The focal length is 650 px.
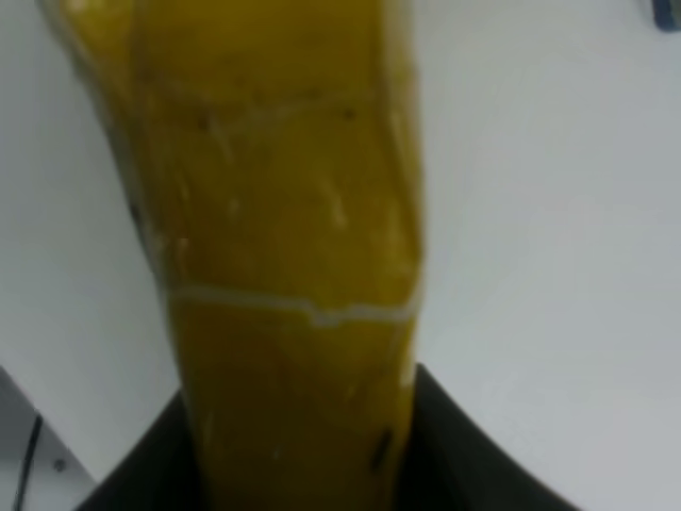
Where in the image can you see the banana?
(288, 213)

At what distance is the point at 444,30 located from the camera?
0.837 feet

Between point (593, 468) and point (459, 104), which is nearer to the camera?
point (459, 104)

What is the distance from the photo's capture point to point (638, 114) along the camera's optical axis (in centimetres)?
26.5

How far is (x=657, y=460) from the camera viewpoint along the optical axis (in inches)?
11.96

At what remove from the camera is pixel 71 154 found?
0.264m

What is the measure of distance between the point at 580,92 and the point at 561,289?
0.268ft

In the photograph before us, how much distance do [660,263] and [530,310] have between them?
0.058 m

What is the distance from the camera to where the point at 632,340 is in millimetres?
289

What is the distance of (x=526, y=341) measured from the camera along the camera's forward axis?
288 mm

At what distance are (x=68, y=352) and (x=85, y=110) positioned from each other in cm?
10.3

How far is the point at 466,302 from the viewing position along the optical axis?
0.283m

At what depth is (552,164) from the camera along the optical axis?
0.269 meters

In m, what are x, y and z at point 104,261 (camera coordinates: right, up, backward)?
(-0.101, 0.003, -0.275)

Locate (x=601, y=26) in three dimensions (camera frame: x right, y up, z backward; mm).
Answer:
(99, 95, -257)

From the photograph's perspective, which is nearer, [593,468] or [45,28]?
[45,28]
